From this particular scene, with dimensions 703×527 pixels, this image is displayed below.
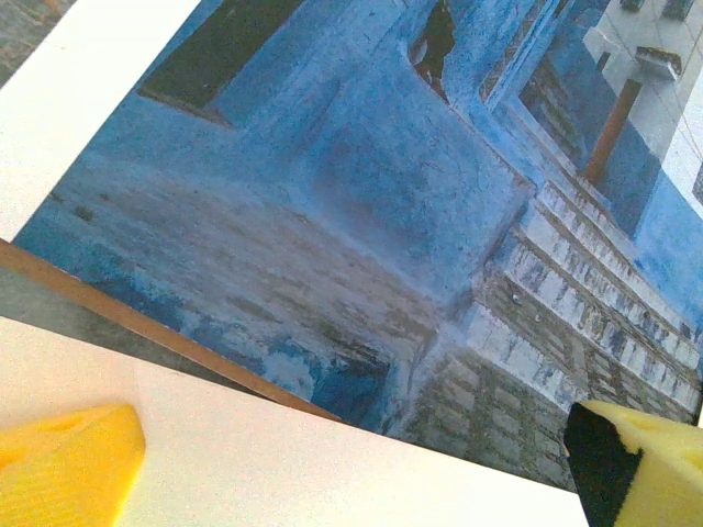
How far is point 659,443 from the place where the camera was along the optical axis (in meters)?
0.070

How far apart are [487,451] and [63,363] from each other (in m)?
0.117

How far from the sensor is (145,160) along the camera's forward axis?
0.302ft

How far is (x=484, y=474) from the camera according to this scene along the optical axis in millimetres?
132

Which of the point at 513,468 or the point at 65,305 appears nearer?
the point at 65,305

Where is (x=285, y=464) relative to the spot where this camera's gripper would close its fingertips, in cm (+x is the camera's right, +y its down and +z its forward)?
(-1.6, 1.5, 1.3)

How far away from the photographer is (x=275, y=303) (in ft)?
0.342

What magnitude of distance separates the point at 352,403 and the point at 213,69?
0.088 meters

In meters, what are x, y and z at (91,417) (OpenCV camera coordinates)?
(-0.049, 0.030, 0.083)

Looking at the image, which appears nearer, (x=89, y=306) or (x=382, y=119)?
(x=89, y=306)

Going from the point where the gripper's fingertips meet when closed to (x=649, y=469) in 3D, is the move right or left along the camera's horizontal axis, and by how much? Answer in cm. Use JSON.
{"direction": "right", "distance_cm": 4.7}

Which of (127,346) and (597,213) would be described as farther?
(597,213)

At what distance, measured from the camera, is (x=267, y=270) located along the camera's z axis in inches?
4.07

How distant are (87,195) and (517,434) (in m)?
0.137

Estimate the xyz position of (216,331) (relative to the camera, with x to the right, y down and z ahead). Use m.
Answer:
(-0.030, 0.015, 0.099)

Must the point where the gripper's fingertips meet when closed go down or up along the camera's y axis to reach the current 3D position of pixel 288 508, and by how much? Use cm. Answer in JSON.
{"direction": "down", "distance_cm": 2.6}

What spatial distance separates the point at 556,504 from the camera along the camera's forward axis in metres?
0.145

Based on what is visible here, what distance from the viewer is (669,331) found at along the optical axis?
0.168m

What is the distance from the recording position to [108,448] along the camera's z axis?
0.084 metres

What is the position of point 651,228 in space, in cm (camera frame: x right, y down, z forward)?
(11.6, -1.3, 16.2)

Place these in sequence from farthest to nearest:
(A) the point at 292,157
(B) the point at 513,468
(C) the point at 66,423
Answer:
(B) the point at 513,468
(A) the point at 292,157
(C) the point at 66,423

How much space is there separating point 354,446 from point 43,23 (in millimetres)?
118

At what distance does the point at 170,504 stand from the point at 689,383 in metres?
0.195

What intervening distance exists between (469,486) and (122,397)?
0.331 feet

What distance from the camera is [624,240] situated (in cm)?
15.6

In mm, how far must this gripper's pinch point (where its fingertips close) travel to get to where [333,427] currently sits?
20

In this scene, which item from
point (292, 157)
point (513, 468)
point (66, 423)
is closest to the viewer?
point (66, 423)
